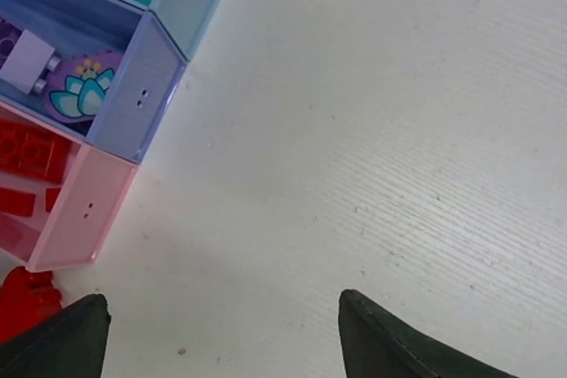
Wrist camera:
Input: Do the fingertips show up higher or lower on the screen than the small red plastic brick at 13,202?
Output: lower
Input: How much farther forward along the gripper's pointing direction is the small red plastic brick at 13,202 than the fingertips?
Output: 149 millimeters
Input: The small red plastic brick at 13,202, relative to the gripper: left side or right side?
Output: left
